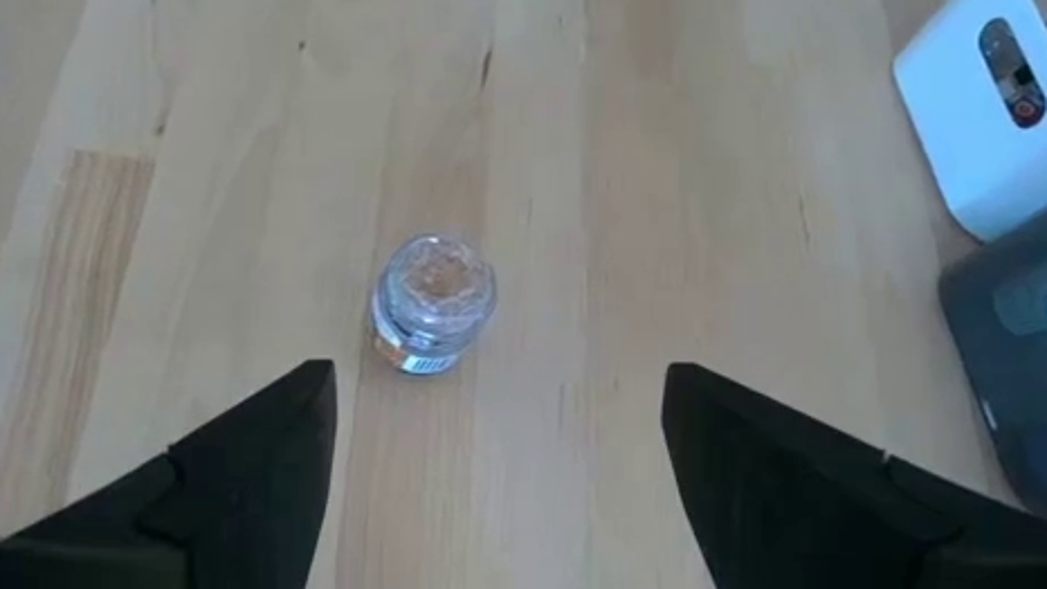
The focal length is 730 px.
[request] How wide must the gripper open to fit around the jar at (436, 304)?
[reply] 1.5in
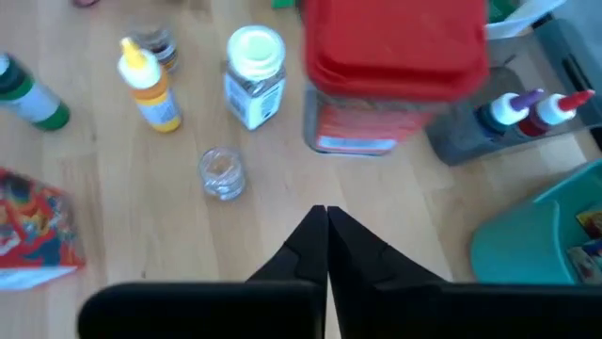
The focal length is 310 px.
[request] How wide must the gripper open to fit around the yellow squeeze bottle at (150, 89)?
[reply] 1.3in
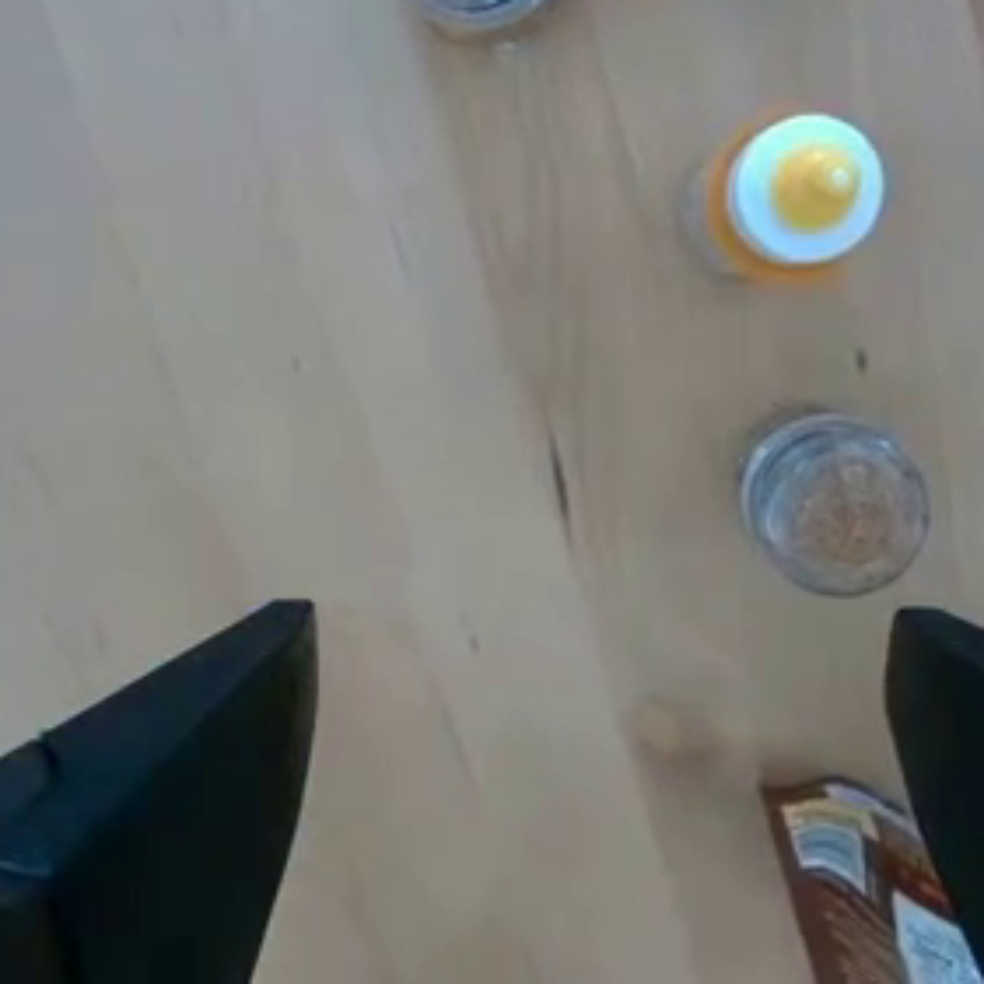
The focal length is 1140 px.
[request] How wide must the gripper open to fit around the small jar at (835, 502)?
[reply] 1.6in
